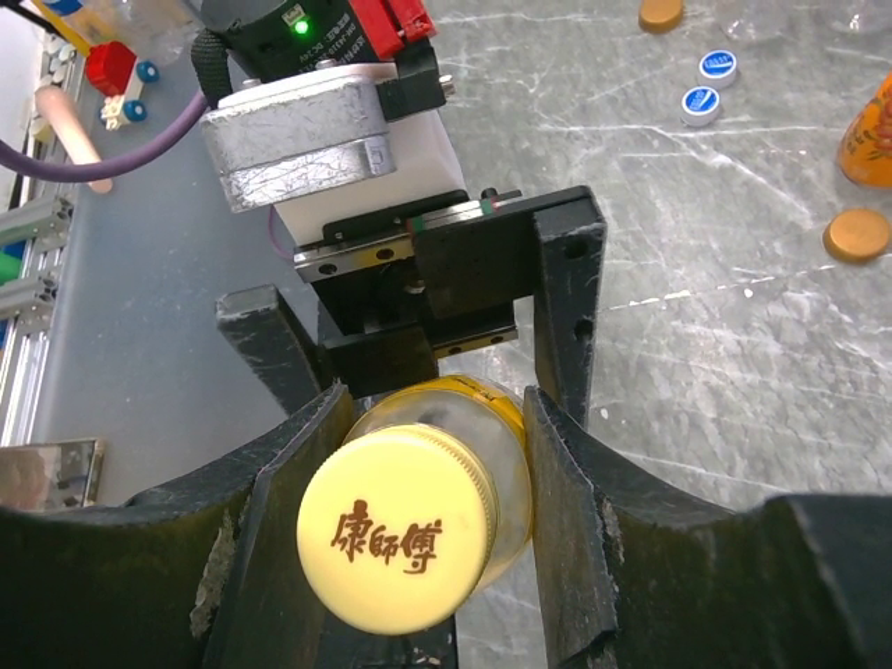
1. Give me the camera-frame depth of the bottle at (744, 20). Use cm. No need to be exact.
Roughly 49cm from the viewpoint.
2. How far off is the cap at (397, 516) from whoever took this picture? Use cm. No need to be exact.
Roughly 8cm.
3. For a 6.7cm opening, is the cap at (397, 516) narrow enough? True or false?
true
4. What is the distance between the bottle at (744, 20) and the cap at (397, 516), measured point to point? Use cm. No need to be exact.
Looks like 58cm.
